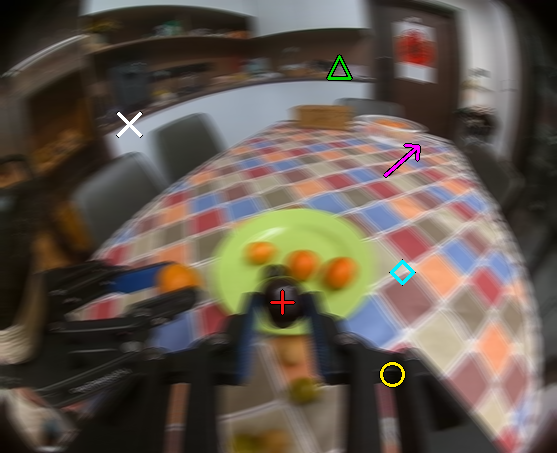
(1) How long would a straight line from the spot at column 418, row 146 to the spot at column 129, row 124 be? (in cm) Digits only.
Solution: 126.2
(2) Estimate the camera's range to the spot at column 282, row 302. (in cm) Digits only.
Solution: 10.6
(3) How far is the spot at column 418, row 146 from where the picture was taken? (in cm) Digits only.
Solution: 66.1
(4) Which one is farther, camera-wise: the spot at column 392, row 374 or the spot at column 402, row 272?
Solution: spot at column 402, row 272
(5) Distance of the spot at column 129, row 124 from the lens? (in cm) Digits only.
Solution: 70.7
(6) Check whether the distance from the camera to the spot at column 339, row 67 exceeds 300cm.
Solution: No.
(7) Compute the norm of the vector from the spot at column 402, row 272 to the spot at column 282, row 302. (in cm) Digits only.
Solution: 23.5
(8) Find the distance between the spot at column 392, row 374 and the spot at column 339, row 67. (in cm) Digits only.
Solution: 220.7
